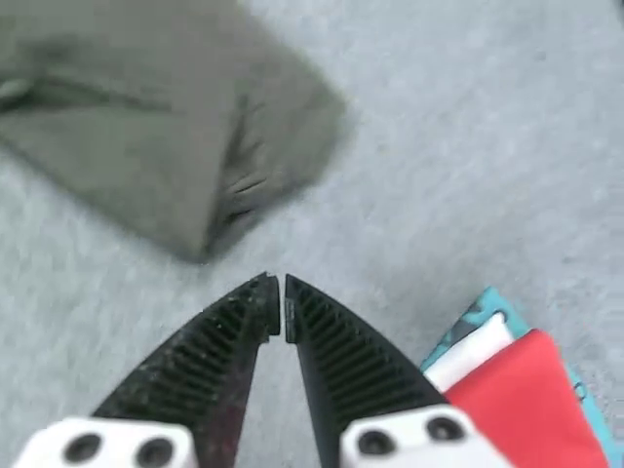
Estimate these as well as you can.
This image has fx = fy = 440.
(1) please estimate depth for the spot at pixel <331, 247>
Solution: 268 mm from the camera.
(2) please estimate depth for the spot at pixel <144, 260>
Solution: 240 mm from the camera.
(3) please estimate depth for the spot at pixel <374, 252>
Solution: 275 mm from the camera.
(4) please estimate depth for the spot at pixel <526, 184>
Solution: 304 mm from the camera.
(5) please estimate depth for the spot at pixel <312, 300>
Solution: 123 mm from the camera.
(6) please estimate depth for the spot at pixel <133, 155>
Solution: 237 mm from the camera.
